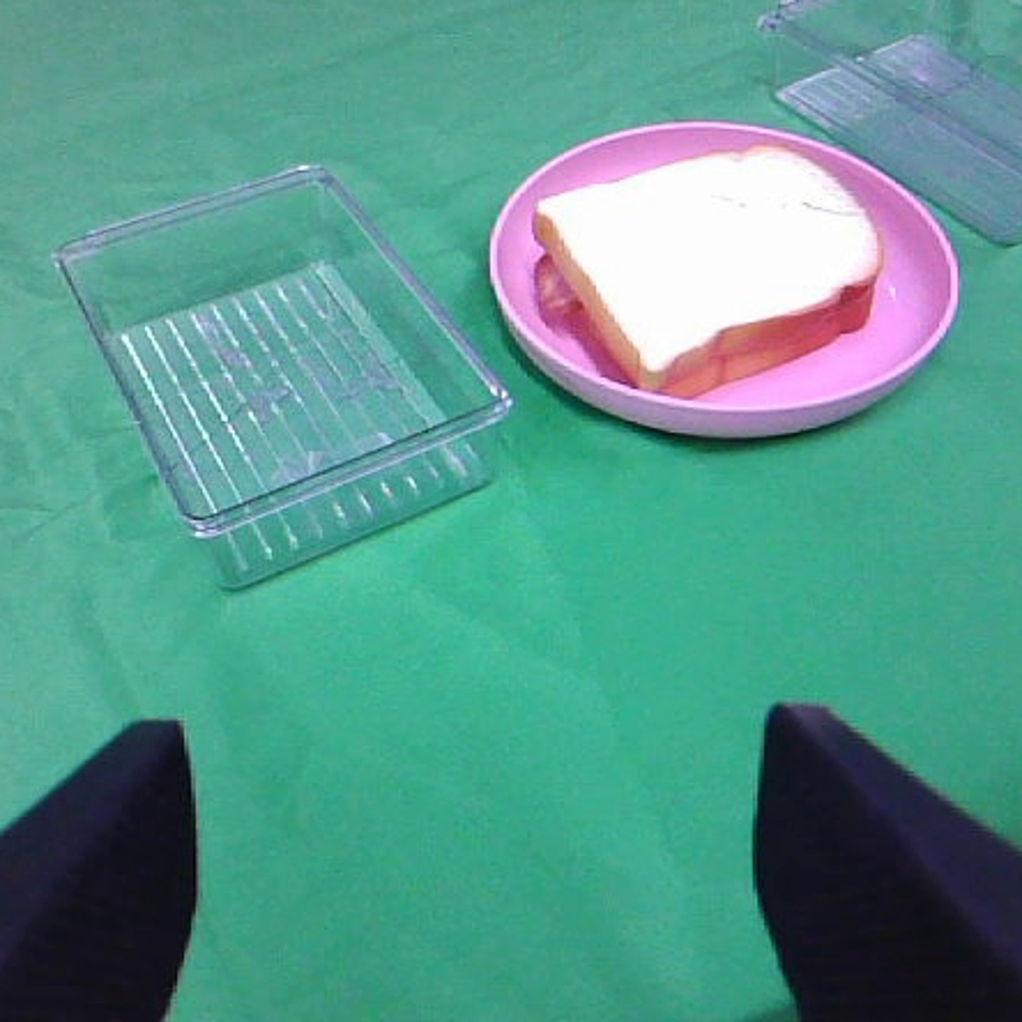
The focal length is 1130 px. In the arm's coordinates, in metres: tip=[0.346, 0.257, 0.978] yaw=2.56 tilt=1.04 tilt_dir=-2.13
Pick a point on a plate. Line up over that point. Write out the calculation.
Plate: pixel (822, 387)
Going straight down, the gripper lands: below the picture
Gap right in the picture ≈ 0.155 m
Gap up in the picture ≈ 0.298 m
Picture right, in the arm's axes = (cos(yaw), sin(yaw)) = (cos(2.56), sin(2.56)) = (-0.836, 0.549)
Picture up, in the arm's axes = (-sin(yaw), cos(yaw)) = (-0.549, -0.836)
Move = gap right × picture right + gap up × picture up = 0.155 × (-0.836, 0.549) + 0.298 × (-0.549, -0.836) = (-0.293, -0.164) m
Target = tip + move = (0.346, 0.257) + (-0.293, -0.164) = (0.053, 0.093) m
Length of the move = √((-0.293)² + (-0.164)²) = 0.336 m
Already lined up (within 0.02 m)? 0.336 ≥ 0.02, so no
